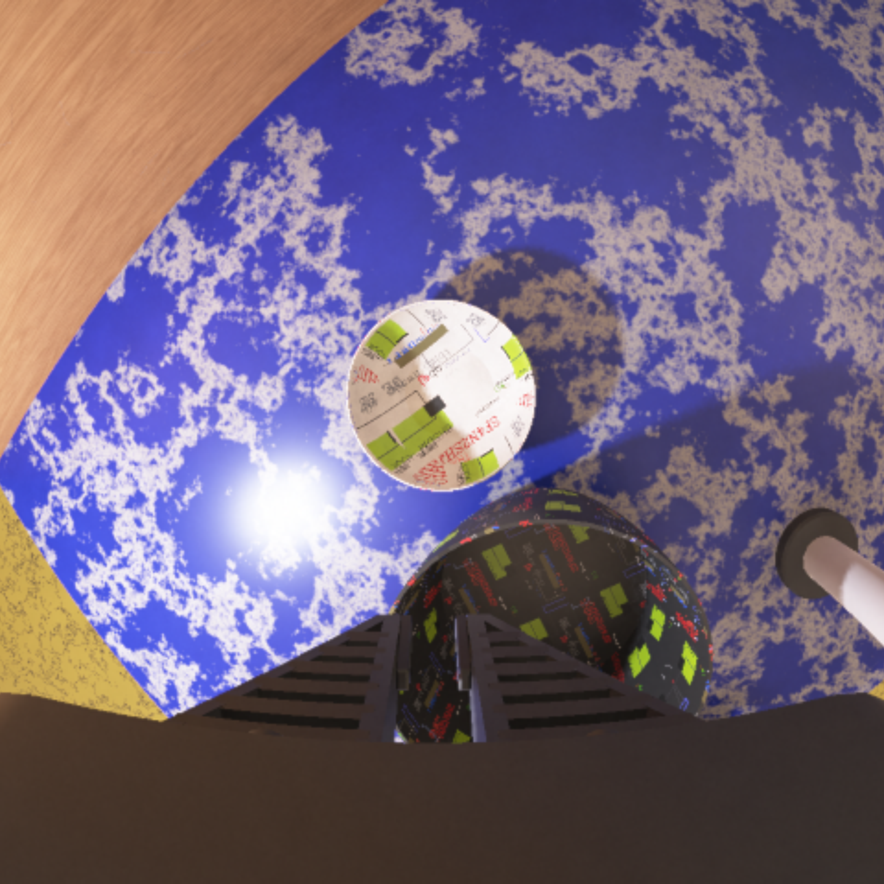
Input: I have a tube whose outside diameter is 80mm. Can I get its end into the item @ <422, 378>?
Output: Yes
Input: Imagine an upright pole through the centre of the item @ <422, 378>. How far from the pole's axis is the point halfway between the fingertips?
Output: 64mm
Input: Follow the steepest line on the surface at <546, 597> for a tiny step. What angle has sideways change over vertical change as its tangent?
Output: 90°
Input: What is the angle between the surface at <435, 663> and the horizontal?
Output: 83°
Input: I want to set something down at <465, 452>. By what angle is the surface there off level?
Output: 42°
